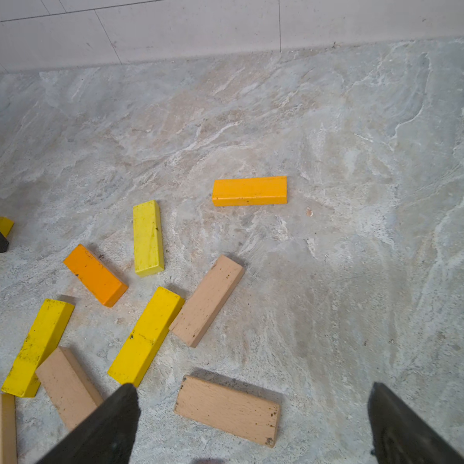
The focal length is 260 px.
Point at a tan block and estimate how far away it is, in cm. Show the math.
Pixel: (229, 410)
Opposite edges: (178, 393), (277, 426)
Apparent size = sqrt((277 - 178)**2 + (426 - 393)**2) = 104 px
True size ~ 8.9 cm
Depth = focal length * true size / apparent size = 260 * 8.9 / 104 = 22.2 cm
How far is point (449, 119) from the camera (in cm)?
33.4
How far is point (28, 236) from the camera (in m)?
0.36
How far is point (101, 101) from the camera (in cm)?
47.5
